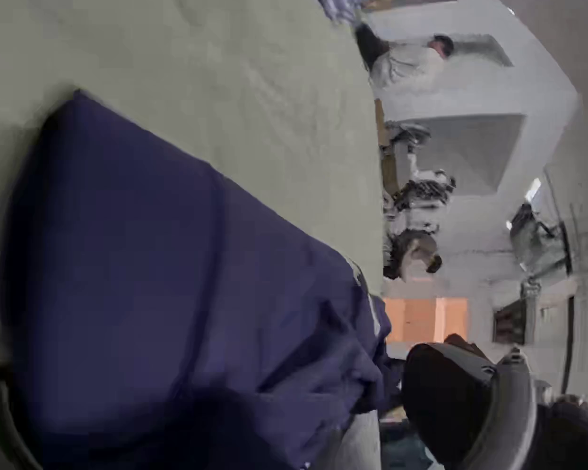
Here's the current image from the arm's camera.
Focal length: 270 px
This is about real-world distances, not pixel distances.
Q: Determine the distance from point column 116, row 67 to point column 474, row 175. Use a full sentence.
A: distance from point column 116, row 67 to point column 474, row 175 is roughly 545.0 centimetres
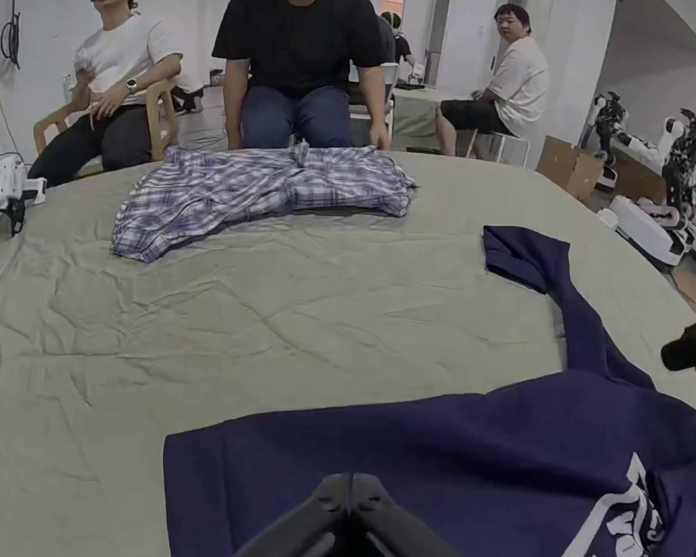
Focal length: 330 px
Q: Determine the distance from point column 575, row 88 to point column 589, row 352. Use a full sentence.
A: distance from point column 575, row 88 to point column 589, row 352 is roughly 282.6 centimetres
